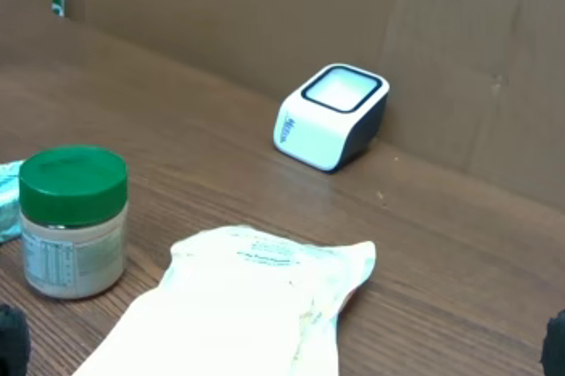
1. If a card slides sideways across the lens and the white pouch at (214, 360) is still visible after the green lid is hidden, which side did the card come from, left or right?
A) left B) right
A
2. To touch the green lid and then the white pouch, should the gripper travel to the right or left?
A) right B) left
A
